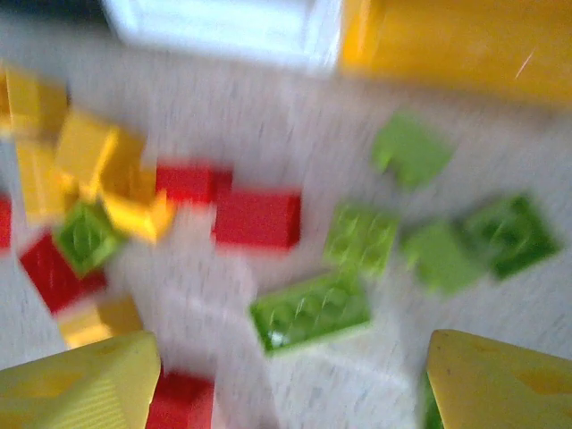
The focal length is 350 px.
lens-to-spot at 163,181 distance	187 mm
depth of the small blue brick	small blue brick not visible
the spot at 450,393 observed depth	81 mm
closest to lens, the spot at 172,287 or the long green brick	the long green brick
